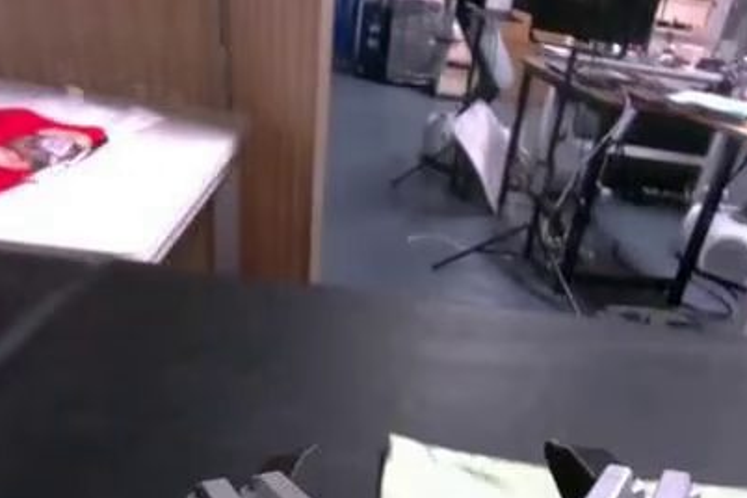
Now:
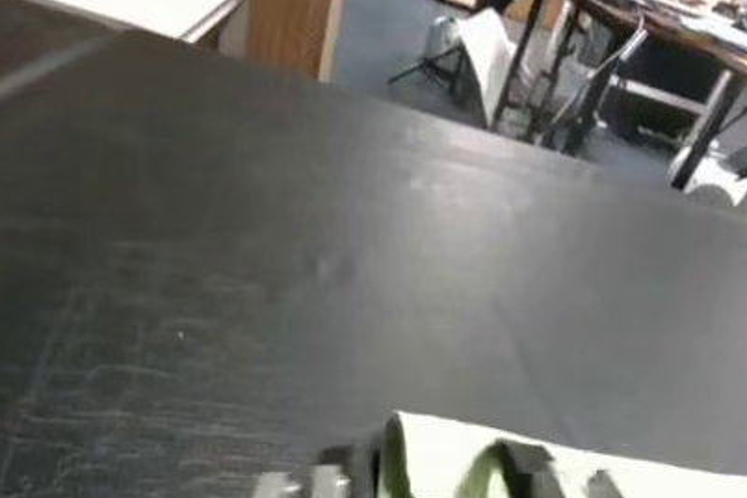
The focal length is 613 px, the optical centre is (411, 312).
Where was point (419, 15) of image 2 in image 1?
[412, 114]
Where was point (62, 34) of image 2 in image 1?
[34, 286]
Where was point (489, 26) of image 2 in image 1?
[481, 120]
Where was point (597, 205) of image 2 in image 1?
[609, 379]
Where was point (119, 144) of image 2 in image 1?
[84, 431]
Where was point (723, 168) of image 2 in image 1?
[738, 220]
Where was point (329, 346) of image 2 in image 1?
out of view
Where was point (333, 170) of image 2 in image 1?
[317, 406]
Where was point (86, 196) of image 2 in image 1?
out of view
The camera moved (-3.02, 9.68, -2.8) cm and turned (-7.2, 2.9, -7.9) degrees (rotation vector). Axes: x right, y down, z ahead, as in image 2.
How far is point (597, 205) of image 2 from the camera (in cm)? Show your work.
Same point in image 1: (609, 379)
Lens distortion: small
With the camera's turn undone = (609, 379) rotated by (7.2, -2.9, 7.9) degrees = (568, 325)
Disparity in y = 325 - 205 = 120 px
Pixels from centre = 325 - 312 = 13 px
Depth = (focal length * move down - pixels from centre * move ahead) / disparity = (613 * 9.68 - 13 * (-2.8)) / 120 = (5933.84 - (-36.4)) / 120 = 5970.24 / 120 = 49.8 cm
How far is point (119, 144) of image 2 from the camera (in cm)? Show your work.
Same point in image 1: (84, 431)
Lens distortion: small
With the camera's turn undone = (84, 431) rotated by (7.2, -2.9, 7.9) degrees = (39, 306)
Disparity in y = 306 - 144 = 162 px
Pixels from centre = 306 - 312 = -6 px
Depth = (focal length * move down - pixels from centre * move ahead) / disparity = (613 * 9.68 - (-6) * (-2.8)) / 162 = (5933.84 - 16.8) / 162 = 5917.04 / 162 = 36.5 cm
